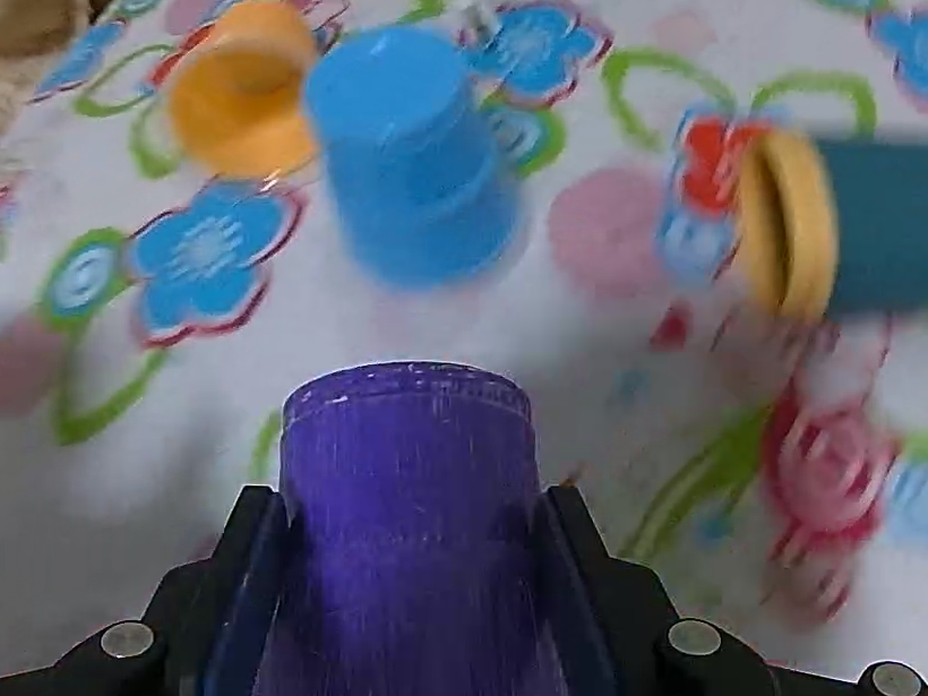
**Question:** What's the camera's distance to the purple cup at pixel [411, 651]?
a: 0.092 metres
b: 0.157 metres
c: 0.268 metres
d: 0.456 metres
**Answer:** a

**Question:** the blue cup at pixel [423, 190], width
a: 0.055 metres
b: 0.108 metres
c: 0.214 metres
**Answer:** a

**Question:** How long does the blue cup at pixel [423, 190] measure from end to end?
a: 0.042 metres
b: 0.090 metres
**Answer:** b

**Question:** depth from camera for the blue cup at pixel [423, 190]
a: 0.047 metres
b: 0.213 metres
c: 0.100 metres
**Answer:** b

